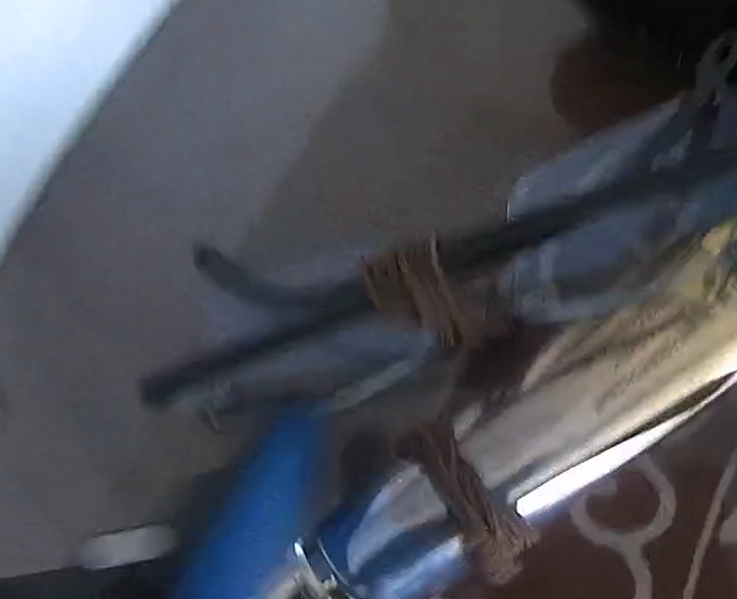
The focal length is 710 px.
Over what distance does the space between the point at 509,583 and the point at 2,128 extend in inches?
6.52

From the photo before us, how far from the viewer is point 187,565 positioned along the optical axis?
8.1cm

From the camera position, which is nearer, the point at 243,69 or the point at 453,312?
the point at 453,312

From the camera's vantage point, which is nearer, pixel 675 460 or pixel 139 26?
pixel 675 460

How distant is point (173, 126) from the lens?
0.603 ft

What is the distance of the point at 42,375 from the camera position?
172 mm

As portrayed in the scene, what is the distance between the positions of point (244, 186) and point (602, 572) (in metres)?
0.12

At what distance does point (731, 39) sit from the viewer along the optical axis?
10.5cm

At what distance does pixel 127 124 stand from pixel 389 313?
0.12 metres

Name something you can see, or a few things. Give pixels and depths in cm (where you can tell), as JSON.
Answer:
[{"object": "shiny silver cone-shaped bottle", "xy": [538, 439], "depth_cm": 11.0}, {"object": "round glass-topped table", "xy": [424, 72]}]

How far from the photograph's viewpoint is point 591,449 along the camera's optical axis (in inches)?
4.37

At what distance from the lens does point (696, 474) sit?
116 millimetres

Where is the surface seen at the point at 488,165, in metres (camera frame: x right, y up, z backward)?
(0.026, 0.029, -0.150)

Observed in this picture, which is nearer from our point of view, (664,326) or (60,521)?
(664,326)

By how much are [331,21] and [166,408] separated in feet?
0.35

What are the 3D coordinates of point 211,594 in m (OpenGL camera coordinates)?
(-0.021, -0.036, -0.081)

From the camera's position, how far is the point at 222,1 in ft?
0.64

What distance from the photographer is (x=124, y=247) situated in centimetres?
17.5
